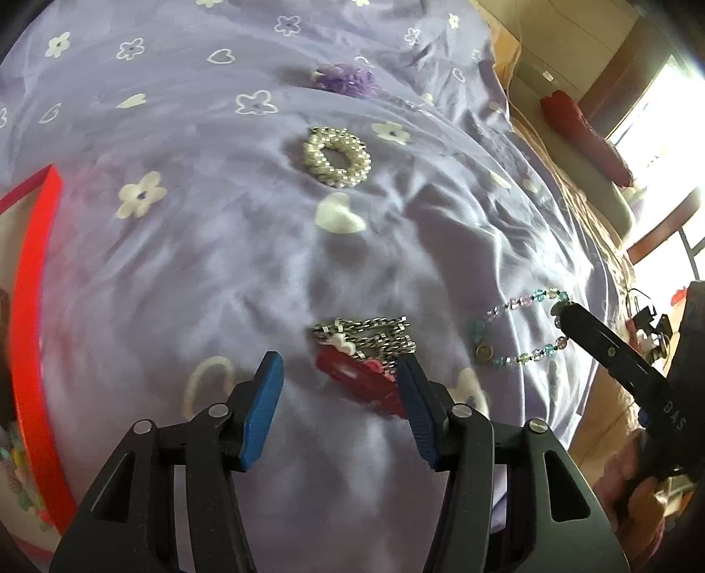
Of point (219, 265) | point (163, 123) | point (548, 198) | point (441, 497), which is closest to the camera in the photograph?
point (441, 497)

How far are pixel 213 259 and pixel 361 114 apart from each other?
0.749ft

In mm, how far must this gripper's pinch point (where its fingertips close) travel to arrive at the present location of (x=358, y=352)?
14

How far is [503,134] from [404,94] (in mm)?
324

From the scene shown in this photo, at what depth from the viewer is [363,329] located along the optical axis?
15.0 centimetres

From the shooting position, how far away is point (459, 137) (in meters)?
0.32

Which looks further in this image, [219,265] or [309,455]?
[219,265]

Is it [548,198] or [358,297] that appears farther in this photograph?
[548,198]

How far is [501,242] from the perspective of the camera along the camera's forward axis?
8.51 inches

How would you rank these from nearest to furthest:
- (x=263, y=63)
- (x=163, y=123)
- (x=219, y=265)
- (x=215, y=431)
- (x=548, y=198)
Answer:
(x=215, y=431), (x=219, y=265), (x=163, y=123), (x=263, y=63), (x=548, y=198)

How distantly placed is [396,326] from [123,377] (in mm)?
155

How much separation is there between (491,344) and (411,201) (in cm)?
12.9

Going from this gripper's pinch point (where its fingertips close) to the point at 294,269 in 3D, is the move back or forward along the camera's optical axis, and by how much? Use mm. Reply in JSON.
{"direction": "forward", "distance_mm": 27}

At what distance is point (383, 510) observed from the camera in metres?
0.10

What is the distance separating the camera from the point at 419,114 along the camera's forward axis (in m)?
0.30

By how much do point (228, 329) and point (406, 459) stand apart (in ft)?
0.37

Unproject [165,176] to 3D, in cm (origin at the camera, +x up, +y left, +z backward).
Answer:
(8.3, 12.6, -15.5)

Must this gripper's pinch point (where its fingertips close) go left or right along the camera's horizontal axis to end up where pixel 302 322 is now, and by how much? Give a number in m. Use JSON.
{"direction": "left", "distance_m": 0.020}

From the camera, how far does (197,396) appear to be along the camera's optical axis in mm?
111

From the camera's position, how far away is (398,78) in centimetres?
38.0

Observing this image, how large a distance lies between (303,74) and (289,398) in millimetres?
365

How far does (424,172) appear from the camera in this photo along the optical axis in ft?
0.73

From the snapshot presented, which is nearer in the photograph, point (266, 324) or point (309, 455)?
point (309, 455)

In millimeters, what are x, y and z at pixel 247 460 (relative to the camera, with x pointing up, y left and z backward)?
(-48, 26, -63)

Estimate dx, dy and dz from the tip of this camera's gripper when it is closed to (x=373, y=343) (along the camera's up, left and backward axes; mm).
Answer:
(6, -18, -15)

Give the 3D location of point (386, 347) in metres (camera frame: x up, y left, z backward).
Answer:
(-0.031, -0.026, -0.146)

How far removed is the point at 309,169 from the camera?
19.1cm
